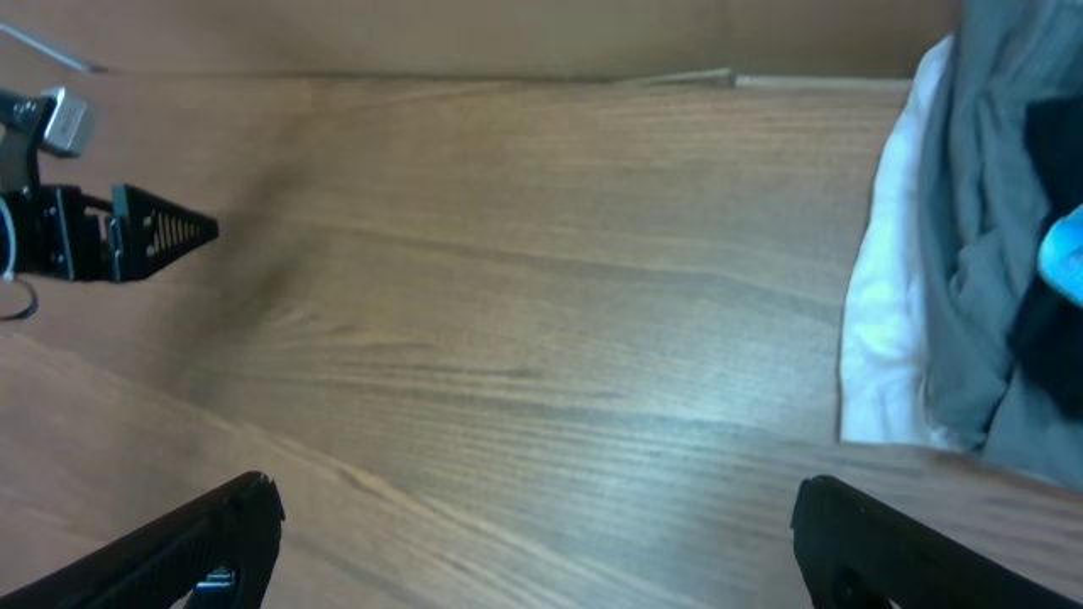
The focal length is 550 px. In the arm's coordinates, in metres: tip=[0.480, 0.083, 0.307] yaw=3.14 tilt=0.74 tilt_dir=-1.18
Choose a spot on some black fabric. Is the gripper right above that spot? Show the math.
Black fabric: at (1046, 332)
Where the gripper would land: (687, 454)
Error right in the picture: about 0.168 m
Error up in the picture: about 0.056 m
Picture right, in the arm's axes = (cos(yaw), sin(yaw)) = (cos(3.14), sin(3.14)) = (-1.000, 0.002)
Picture up, in the arm's axes = (-sin(yaw), cos(yaw)) = (-0.002, -1.000)
Move = error right * picture right + error up * picture up = 0.168 * (-1.000, 0.002) + 0.056 * (-0.002, -1.000) = (-0.168, -0.056) m
New position = tip + move = (0.480, 0.083) + (-0.168, -0.056) = (0.312, 0.027) m
Length of the move = sqrt((-0.168)^2 + (-0.056)^2) = 0.177 m
Lined up (within 0.02 m)? 0.177 >= 0.02, so no
